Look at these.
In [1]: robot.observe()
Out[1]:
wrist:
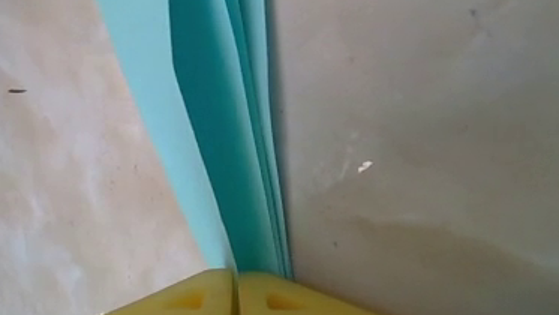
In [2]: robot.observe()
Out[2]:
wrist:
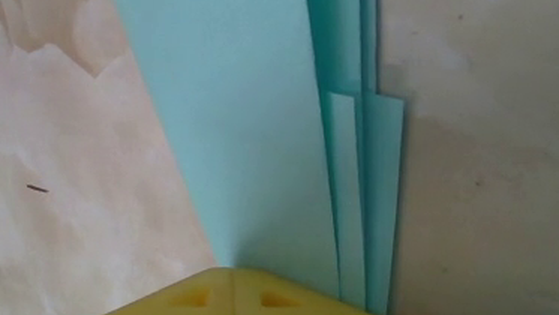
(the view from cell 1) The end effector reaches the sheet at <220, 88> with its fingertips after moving 0.3 cm left, 3.3 cm up and 0.9 cm forward.
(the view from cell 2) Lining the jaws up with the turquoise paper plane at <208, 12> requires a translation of 0.5 cm left and 4.3 cm up.
